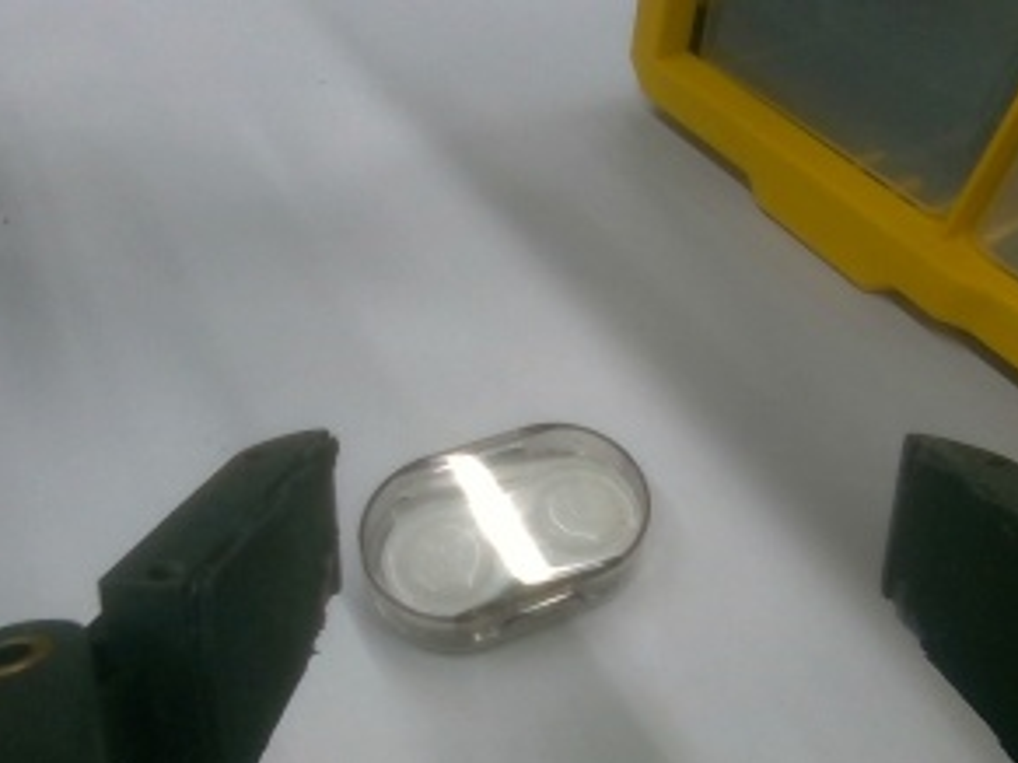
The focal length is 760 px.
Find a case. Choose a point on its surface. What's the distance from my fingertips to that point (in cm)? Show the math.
Where the fingertips would meet: pixel (601, 464), depth ≈ 11.2 cm
Case: pixel (505, 533), depth ≈ 15.8 cm
Forward = object depth - fingertip depth = 15.8 - 11.2 = 4.6 cm
Right of the fingertips ≈ -1.6 cm
Down from the fingertips ≈ 1.7 cm
Distance = sqrt(forward^2 + right^2 + down^2) = sqrt(4.6^2 + (-1.6)^2 + 1.7^2) = 5.2 cm
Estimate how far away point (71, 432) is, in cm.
18.9
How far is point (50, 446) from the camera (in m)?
0.186
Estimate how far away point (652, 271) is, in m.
0.237
